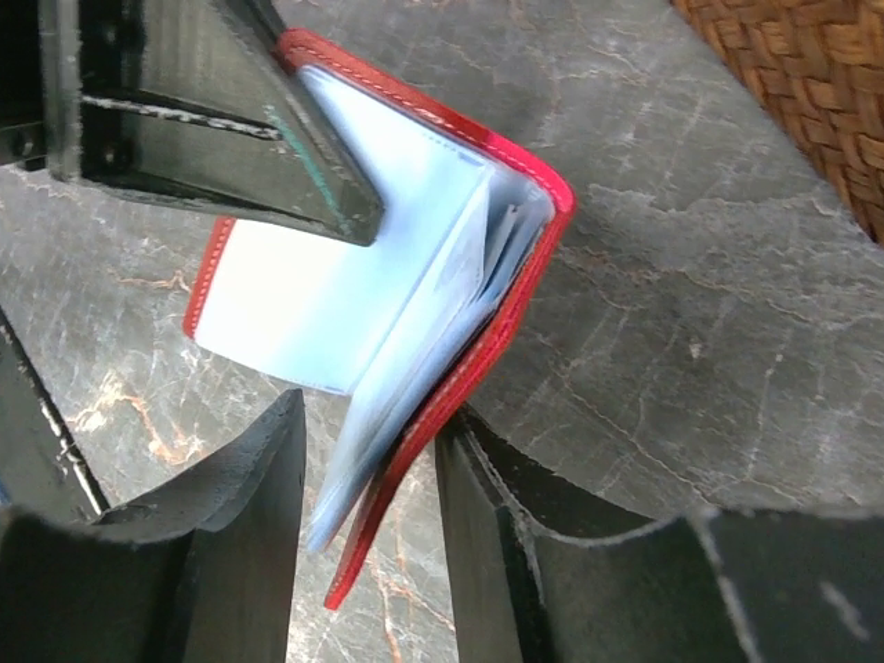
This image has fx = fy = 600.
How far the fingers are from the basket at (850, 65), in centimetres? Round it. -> 12 centimetres.
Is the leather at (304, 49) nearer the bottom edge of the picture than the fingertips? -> No.
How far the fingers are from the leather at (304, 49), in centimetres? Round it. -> 9 centimetres.
